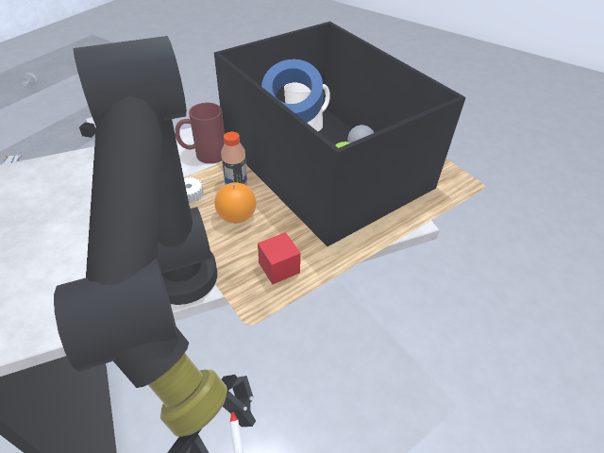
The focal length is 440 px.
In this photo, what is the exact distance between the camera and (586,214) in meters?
2.292

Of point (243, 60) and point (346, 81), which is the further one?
point (346, 81)

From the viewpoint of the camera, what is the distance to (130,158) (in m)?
0.450

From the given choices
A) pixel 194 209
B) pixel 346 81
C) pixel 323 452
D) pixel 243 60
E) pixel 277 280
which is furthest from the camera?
pixel 323 452

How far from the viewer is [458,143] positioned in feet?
8.824

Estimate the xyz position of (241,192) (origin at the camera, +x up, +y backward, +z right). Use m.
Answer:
(0.065, -0.833, -0.114)

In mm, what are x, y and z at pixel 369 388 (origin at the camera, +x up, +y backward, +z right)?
(-589, -1620, 246)

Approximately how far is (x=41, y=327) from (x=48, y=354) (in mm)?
50

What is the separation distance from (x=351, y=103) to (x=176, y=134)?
41.7cm

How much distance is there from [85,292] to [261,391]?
4.246 feet

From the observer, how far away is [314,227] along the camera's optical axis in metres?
0.852

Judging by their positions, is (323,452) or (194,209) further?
(323,452)

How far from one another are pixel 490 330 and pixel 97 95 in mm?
1754

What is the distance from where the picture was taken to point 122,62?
452 millimetres

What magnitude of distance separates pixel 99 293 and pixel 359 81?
0.785m

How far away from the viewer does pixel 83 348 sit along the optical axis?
40.9 cm

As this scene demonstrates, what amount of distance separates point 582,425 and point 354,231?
1305mm

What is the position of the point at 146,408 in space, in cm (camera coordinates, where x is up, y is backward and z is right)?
(-63.2, -154.6, -54.0)

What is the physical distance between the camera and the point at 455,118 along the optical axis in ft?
2.731

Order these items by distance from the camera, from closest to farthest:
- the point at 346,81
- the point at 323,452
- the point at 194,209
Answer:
the point at 194,209
the point at 346,81
the point at 323,452

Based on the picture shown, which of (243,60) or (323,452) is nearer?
(243,60)

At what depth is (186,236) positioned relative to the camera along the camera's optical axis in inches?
26.41

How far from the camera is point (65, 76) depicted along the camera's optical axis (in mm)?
1539
